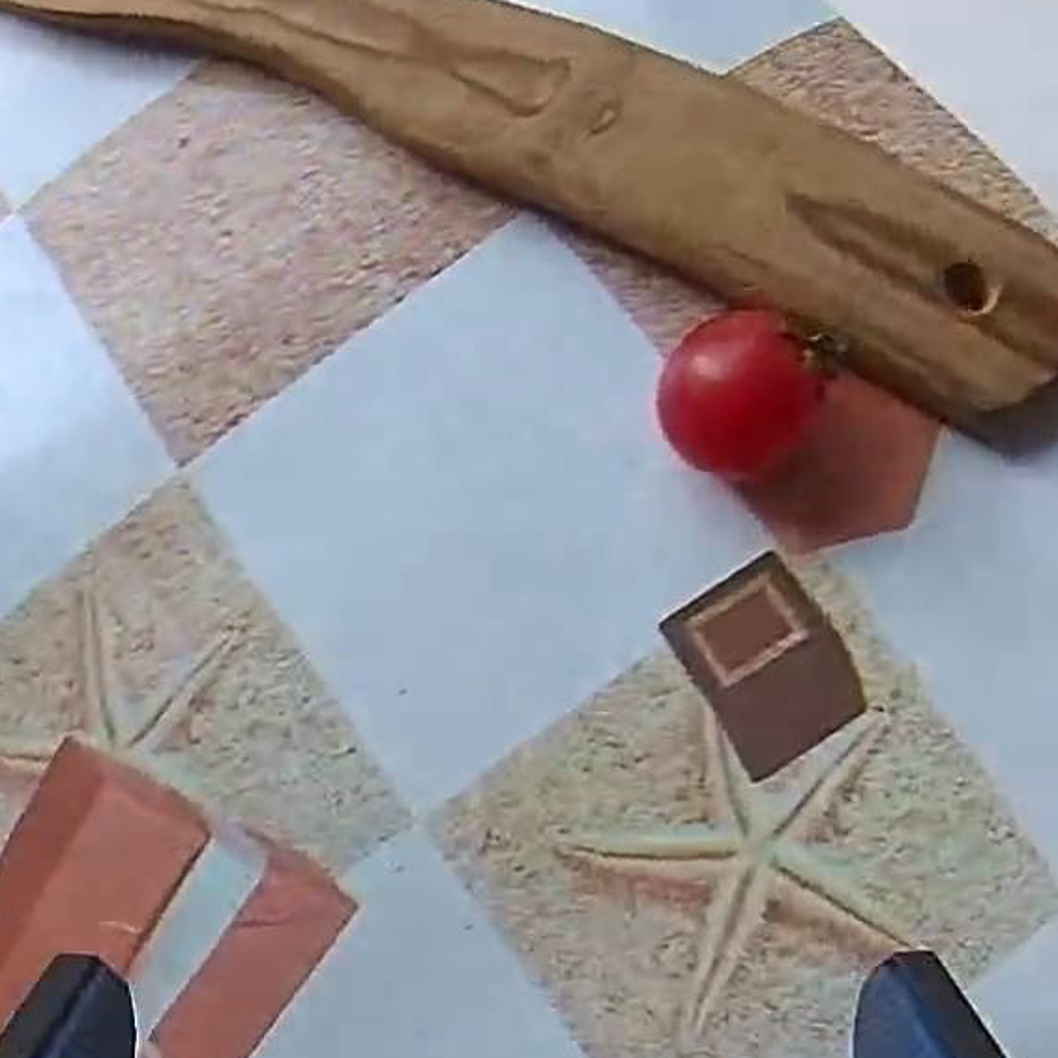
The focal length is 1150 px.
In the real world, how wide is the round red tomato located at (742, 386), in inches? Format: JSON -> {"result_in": 0.9}
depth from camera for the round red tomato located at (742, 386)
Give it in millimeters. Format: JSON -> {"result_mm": 139}
